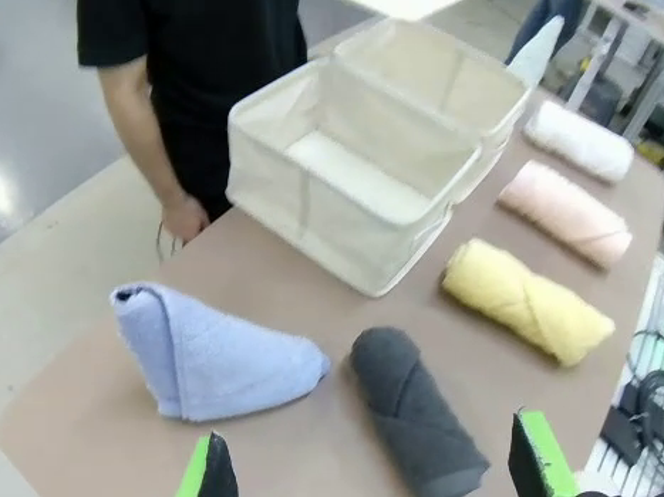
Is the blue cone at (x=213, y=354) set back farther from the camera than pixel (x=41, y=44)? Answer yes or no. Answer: no
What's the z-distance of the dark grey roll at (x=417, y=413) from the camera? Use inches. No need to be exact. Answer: 20
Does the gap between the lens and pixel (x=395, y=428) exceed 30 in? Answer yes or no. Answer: no
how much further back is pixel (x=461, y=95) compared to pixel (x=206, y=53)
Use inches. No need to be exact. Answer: 7
